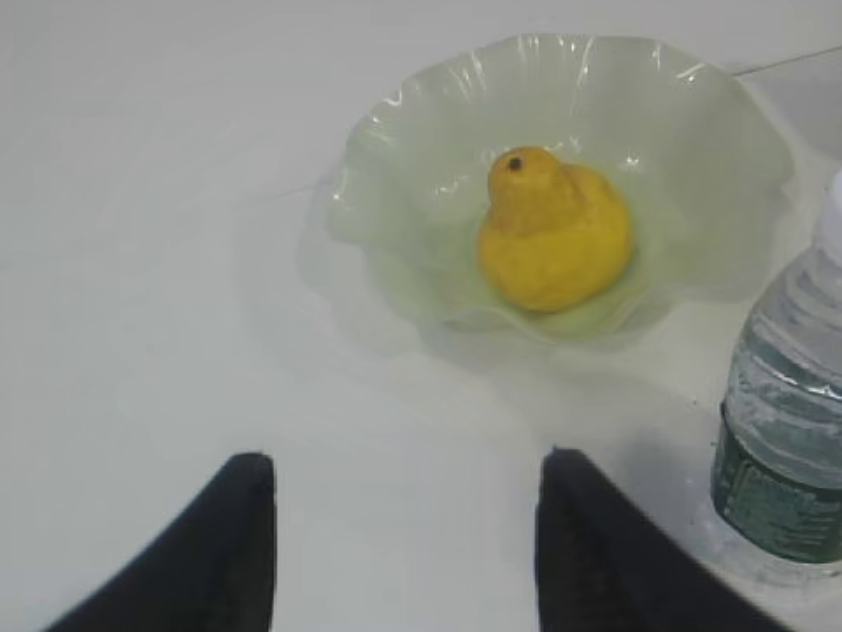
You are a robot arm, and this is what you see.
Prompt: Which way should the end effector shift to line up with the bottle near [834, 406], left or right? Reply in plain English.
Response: The lateral correction needed for the bottle near [834, 406] is to the right.

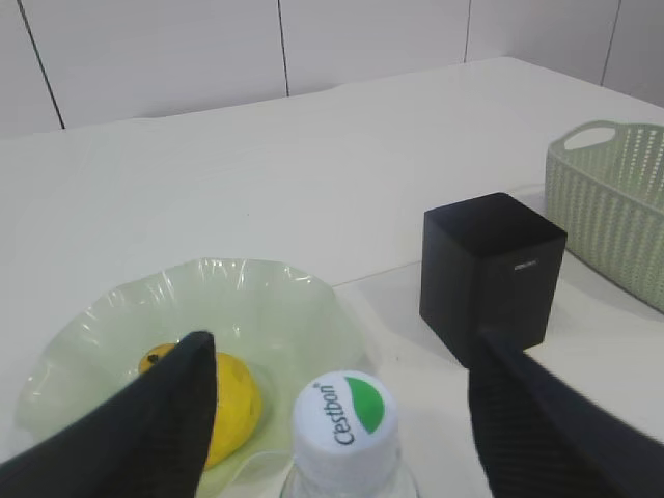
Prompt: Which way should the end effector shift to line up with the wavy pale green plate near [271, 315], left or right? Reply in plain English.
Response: The lateral correction needed for the wavy pale green plate near [271, 315] is to the left.

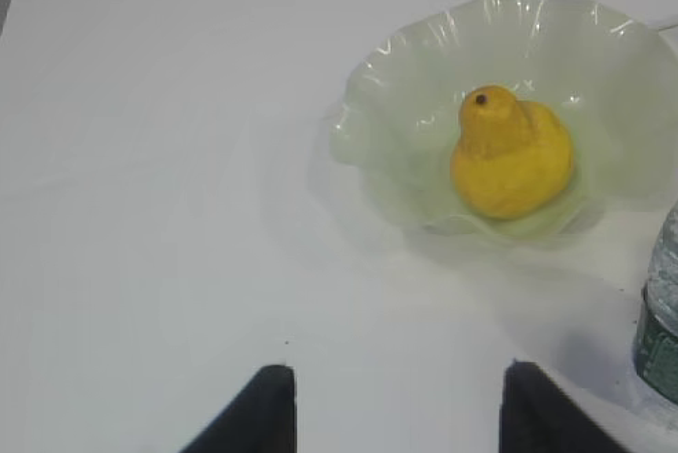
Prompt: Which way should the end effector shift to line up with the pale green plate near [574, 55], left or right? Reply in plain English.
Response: The lateral correction needed for the pale green plate near [574, 55] is to the right.

